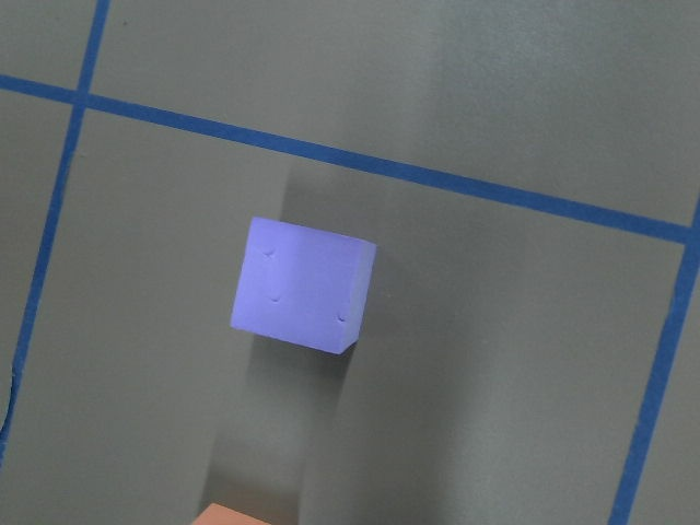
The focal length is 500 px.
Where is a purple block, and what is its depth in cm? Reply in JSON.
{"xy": [304, 276], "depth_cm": 26.1}
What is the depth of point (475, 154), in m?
0.306
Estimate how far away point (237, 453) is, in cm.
32.9
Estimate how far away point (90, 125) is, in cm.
35.0
